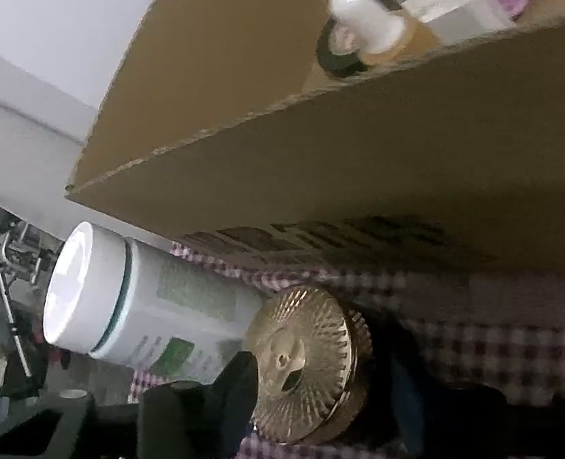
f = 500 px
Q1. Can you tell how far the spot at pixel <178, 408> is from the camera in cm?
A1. 8.7

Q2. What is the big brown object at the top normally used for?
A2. Storing or carrying things

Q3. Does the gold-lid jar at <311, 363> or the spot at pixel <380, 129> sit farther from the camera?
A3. gold-lid jar at <311, 363>

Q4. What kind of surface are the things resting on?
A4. They are resting on a checkered cloth.

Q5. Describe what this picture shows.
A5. A dark gripper is around a shiny gold round object with a ridged pattern, beside a white container lying at an angle and below an open cardboard box with items in it.

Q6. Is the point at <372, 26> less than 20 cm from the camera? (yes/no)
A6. Yes

